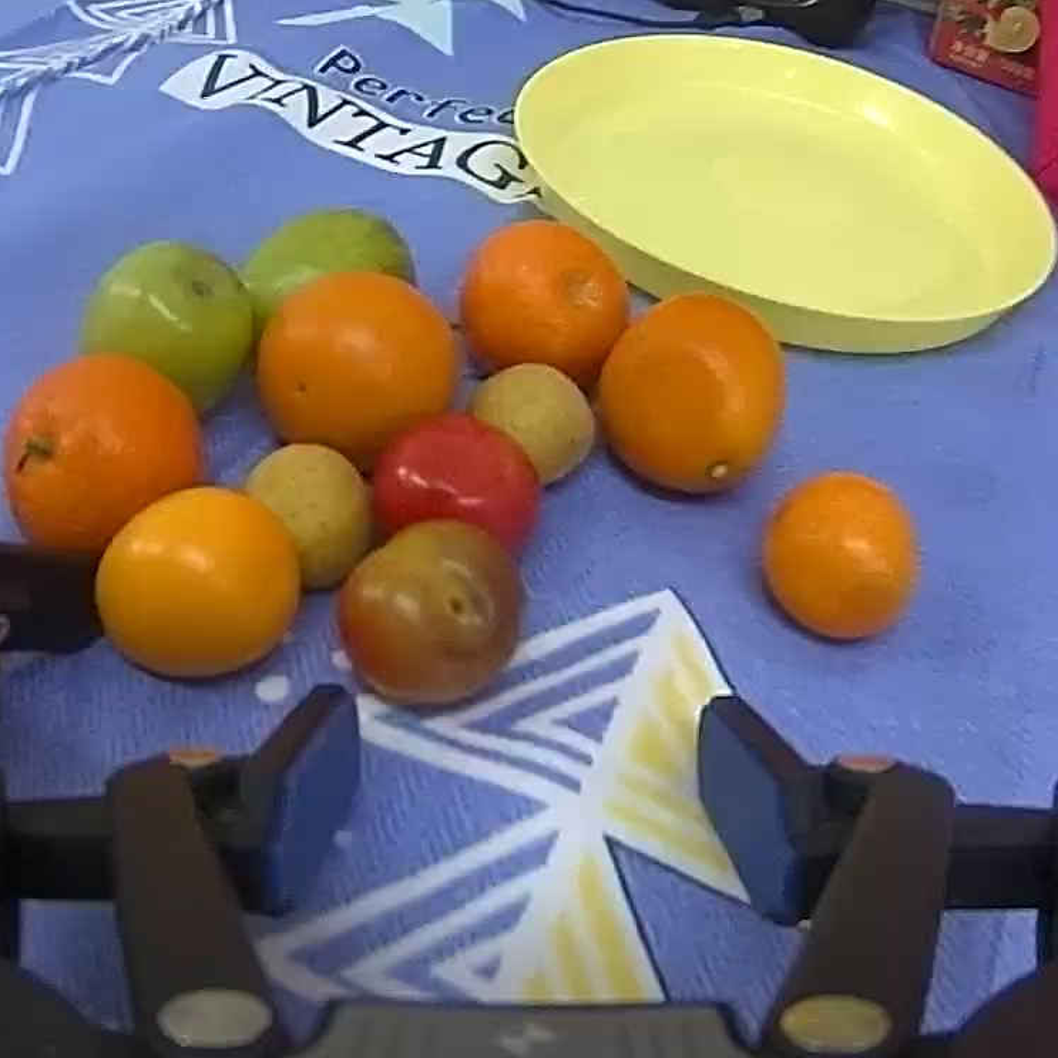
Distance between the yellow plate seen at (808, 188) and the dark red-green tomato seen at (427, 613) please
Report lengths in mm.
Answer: around 248 millimeters
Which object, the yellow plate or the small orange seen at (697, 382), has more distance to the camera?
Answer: the yellow plate
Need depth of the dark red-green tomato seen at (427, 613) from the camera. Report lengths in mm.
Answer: around 168 millimeters
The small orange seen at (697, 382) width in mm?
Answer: around 39 millimeters
